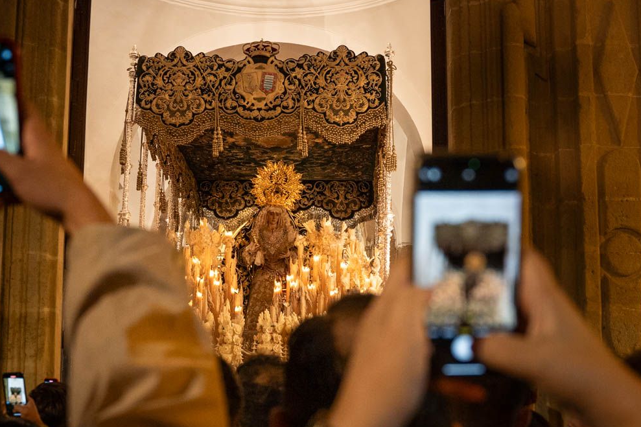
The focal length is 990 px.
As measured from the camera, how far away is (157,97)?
11915 mm

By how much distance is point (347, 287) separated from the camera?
490 inches

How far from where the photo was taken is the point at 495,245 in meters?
1.09

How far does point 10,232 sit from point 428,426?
735cm

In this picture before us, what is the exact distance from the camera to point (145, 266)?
1170mm

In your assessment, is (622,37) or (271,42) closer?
(622,37)

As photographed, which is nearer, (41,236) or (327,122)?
(41,236)

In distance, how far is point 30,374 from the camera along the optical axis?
7.99 meters

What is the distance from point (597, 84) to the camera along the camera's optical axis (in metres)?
8.65

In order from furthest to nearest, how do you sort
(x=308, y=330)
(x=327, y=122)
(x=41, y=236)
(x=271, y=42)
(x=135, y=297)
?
(x=271, y=42) → (x=327, y=122) → (x=41, y=236) → (x=308, y=330) → (x=135, y=297)

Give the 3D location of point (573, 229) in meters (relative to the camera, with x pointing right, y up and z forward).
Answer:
(2.11, -0.14, 8.43)

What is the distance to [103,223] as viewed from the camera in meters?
1.21

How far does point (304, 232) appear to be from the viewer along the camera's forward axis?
603 inches

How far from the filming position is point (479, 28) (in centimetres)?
888

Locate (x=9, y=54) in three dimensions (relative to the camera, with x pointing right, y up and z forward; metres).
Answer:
(-0.43, 0.22, 1.36)

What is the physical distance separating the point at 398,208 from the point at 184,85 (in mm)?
6384

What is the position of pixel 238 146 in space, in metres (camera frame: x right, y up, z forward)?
(-1.20, 0.97, 14.31)

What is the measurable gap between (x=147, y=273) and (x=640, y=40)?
8.25 metres

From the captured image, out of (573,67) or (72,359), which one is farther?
(573,67)

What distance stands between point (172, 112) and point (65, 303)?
11.0 metres

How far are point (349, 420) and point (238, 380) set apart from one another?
3.13 metres

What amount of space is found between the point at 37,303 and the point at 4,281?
1.12 ft

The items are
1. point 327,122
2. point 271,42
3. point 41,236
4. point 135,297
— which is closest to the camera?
point 135,297
